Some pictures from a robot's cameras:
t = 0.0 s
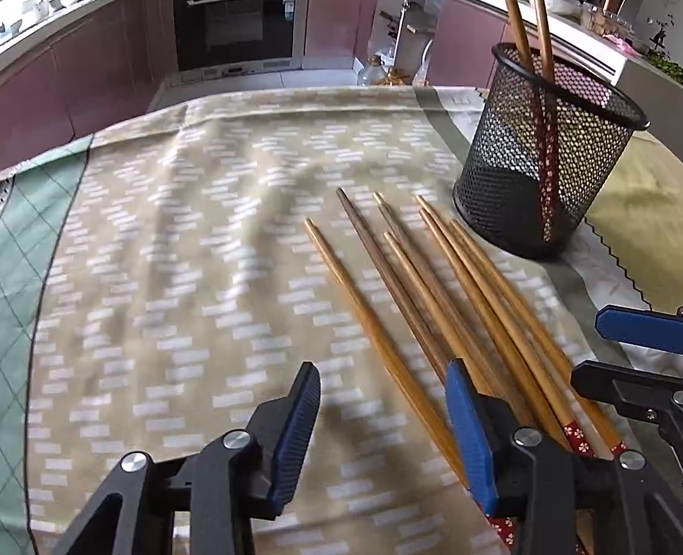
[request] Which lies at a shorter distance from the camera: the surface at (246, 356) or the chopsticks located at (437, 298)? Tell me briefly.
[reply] The surface at (246, 356) is nearer the lens.
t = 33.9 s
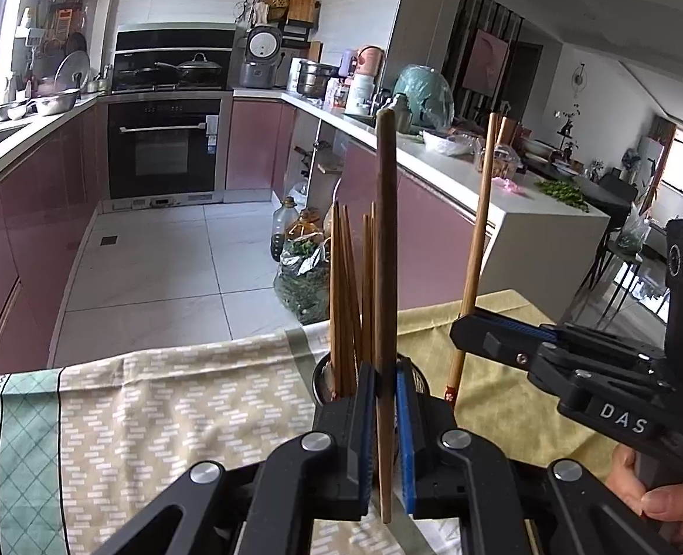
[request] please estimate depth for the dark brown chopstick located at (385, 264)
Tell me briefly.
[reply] Its depth is about 105mm.
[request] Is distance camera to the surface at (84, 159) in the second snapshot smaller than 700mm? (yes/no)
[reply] no
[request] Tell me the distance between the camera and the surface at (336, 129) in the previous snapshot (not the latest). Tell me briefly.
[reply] Looks like 252mm.
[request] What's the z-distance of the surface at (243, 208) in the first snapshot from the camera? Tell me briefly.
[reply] Roughly 191mm.
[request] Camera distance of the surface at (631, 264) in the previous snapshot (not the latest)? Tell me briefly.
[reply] Around 190mm.
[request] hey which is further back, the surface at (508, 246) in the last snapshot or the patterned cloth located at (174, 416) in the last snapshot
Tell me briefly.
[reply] The surface at (508, 246) in the last snapshot, by depth.
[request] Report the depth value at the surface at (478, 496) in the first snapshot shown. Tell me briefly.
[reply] 65mm.
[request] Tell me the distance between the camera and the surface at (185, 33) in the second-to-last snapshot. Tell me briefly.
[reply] 1712mm.
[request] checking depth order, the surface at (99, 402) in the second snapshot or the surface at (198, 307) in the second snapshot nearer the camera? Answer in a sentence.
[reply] The closer one is the surface at (99, 402) in the second snapshot.
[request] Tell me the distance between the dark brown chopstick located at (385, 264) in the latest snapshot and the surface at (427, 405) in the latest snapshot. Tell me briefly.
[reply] 43mm
